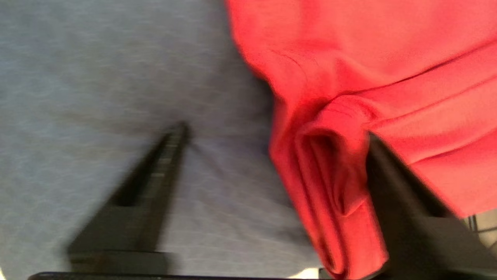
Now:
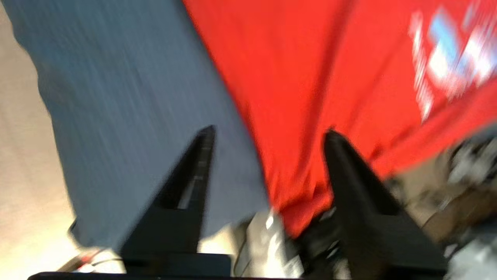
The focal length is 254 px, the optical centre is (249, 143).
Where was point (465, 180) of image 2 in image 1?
out of view
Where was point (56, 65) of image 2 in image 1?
out of view
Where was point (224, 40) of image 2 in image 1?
out of view
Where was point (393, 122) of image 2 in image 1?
out of view
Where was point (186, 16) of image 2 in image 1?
out of view
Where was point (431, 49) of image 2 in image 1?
out of view
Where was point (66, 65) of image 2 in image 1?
out of view
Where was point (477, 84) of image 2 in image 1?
out of view
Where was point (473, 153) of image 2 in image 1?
out of view
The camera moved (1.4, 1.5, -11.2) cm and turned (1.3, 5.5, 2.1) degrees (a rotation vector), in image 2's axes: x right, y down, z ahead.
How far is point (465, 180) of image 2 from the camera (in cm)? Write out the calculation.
Match in image 1: out of view, so can't triangulate
Depth by eye ≈ 112.0 cm
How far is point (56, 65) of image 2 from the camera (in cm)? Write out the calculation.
Match in image 1: out of view, so can't triangulate
Depth by eye ≈ 17.8 cm
